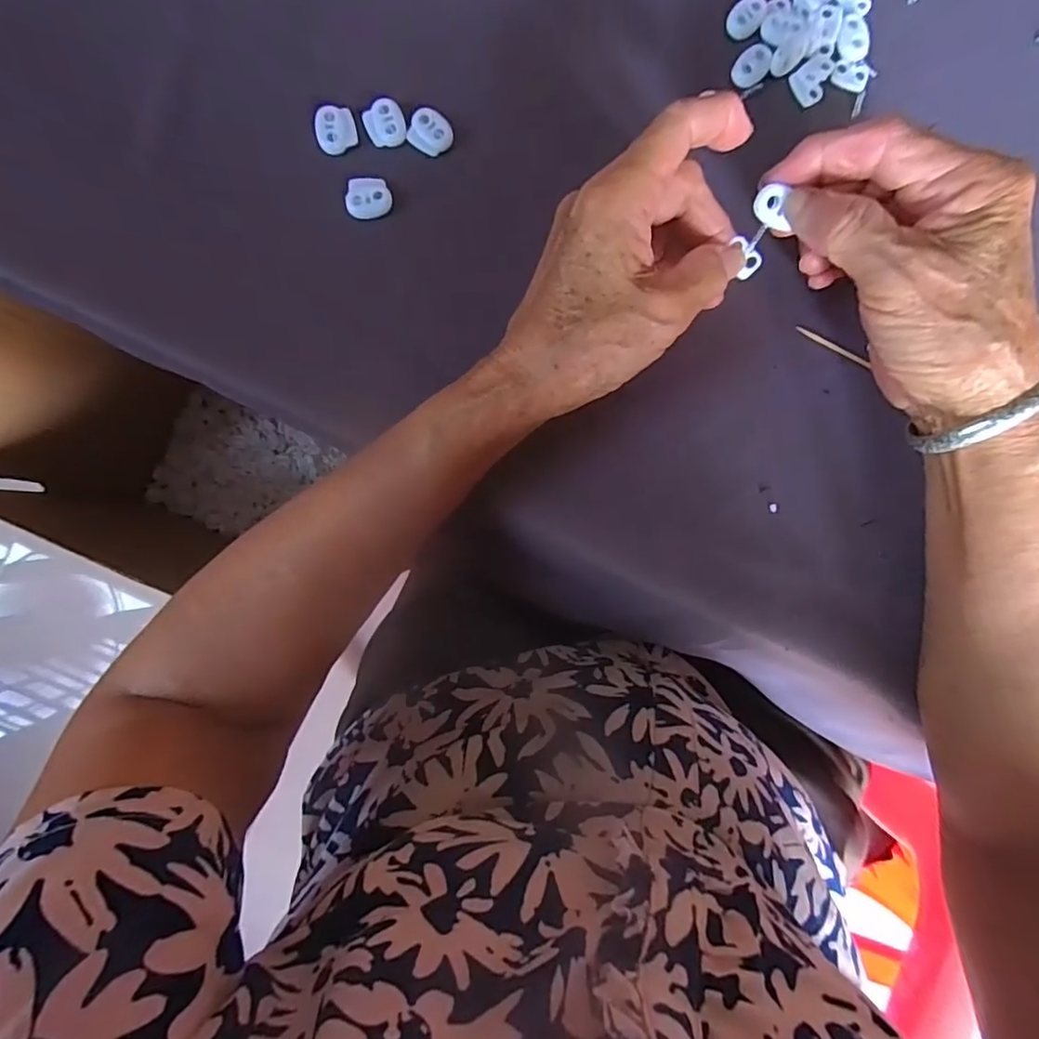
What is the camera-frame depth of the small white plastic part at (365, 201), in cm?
28.3
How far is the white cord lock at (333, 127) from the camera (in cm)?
28.1
